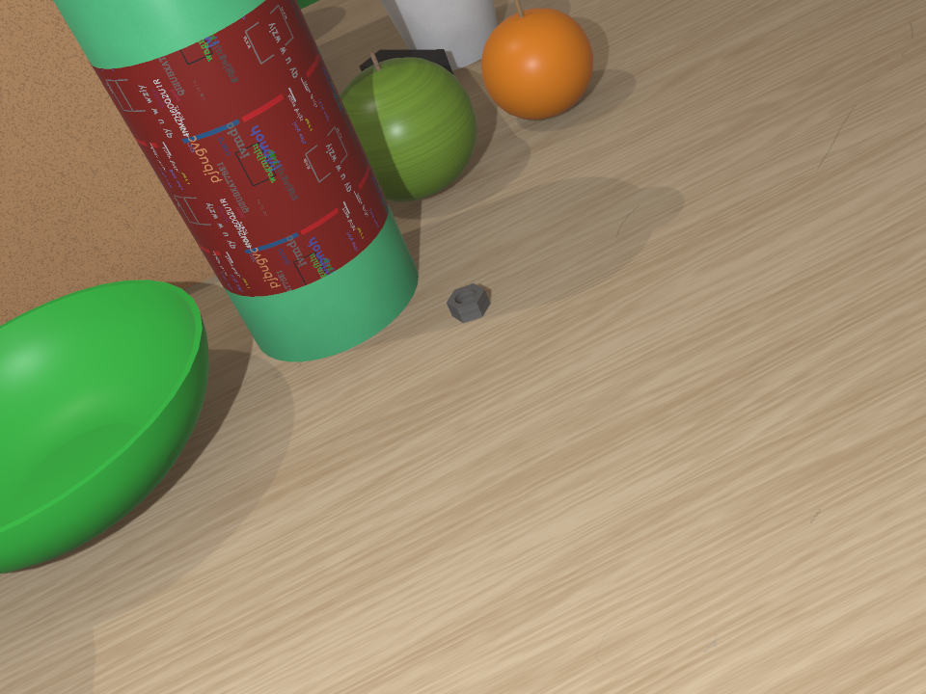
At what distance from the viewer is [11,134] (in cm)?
52.5

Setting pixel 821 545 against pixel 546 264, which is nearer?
pixel 821 545

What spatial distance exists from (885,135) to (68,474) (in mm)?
402

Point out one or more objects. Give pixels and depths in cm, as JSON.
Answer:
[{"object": "nut", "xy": [468, 303], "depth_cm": 47.0}]

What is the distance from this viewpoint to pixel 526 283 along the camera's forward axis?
482 millimetres

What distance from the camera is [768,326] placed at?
1.326 ft

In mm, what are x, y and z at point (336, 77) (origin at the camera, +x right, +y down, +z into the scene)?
(-93, -197, 767)

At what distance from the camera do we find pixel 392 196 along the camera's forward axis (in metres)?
0.557

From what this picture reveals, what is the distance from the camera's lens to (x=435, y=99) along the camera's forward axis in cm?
53.3

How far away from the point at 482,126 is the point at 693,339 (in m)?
0.257

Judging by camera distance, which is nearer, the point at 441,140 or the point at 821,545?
the point at 821,545

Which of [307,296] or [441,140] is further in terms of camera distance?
[441,140]

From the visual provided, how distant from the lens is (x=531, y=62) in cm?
56.2

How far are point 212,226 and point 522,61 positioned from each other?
0.205m

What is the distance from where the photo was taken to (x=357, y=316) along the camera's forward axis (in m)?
0.483

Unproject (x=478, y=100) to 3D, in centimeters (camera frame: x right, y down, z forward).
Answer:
(1.0, -15.3, 65.2)

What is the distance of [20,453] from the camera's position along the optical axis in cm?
50.4

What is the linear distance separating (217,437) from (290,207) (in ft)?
0.359
